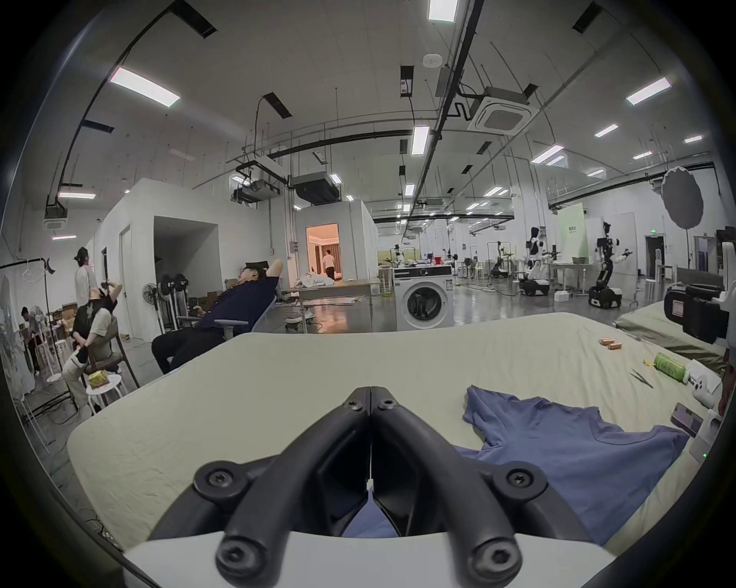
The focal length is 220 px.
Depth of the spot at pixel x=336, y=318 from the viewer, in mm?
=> 3918 mm
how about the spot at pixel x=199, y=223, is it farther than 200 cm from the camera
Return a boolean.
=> true
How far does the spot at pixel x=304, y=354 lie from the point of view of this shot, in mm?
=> 859 mm
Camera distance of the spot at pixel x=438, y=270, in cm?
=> 207.4 cm
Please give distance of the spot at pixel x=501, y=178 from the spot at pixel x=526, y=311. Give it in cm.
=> 640.2 cm
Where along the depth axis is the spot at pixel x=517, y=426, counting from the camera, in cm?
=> 32.0 cm
